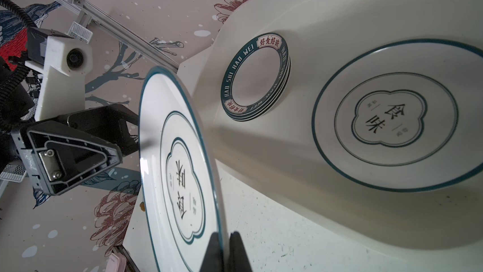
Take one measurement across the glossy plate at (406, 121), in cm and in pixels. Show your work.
Real span ≈ 18.2 cm
Edge pixels: (404, 41), (404, 191)
Apparent span = 191 - 41 = 150 px
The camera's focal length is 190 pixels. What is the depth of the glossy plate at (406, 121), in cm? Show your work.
Distance from the camera = focal length * real span / apparent span = 190 * 18.2 / 150 = 23.1 cm
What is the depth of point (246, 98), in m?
0.415
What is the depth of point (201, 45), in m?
0.714
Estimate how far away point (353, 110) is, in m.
0.272
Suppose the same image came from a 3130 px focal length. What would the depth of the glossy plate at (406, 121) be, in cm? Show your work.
Distance from the camera = focal length * real span / apparent span = 3130 * 18.2 / 150 = 379.8 cm
